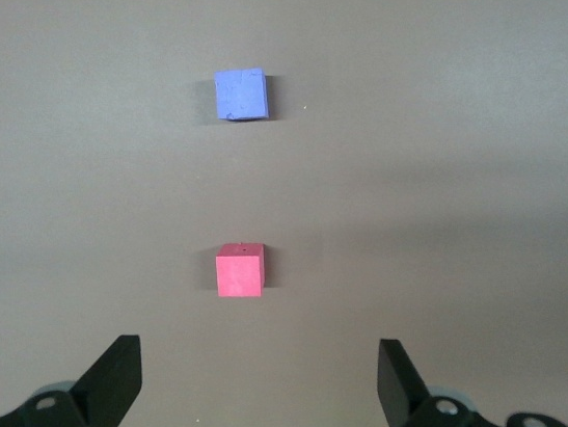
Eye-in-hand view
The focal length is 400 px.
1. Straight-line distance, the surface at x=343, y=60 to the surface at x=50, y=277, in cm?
54.8 centimeters
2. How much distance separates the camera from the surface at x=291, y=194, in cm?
58.7 centimeters
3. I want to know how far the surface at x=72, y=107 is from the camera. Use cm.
57.1 centimeters
